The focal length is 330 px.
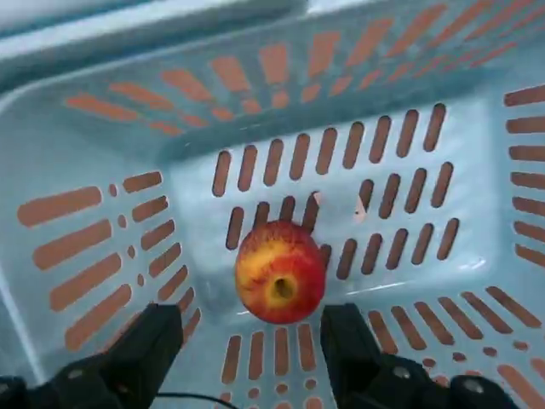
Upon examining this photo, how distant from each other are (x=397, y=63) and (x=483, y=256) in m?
0.19

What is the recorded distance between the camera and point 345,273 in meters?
0.29

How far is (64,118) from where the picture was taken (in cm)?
13.2

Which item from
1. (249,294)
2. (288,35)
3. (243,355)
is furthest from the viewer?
(243,355)

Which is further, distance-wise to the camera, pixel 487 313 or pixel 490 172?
pixel 490 172

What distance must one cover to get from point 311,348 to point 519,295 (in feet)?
0.53

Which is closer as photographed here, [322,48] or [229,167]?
[322,48]

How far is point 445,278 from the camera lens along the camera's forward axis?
11.06 inches

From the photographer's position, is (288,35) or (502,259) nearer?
(288,35)

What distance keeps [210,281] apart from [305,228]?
0.310 feet

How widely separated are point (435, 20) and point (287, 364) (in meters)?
0.22

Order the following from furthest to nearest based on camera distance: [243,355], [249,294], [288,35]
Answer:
[243,355]
[249,294]
[288,35]

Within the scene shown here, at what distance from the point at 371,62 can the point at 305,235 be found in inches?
5.05

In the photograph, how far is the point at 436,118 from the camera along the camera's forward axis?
25.8 cm

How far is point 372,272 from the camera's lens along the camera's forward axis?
284 mm

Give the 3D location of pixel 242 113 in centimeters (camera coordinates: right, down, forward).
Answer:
(-2.2, -6.4, 22.4)

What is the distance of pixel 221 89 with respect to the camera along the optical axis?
0.516ft

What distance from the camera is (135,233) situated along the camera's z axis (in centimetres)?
20.5

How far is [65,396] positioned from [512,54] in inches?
10.75

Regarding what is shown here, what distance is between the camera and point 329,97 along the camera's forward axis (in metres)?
0.24

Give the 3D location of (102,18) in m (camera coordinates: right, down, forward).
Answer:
(-0.047, -0.052, 0.089)

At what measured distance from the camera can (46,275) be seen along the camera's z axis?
136 mm

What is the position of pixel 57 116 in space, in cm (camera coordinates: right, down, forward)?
(-8.5, -3.6, 12.8)
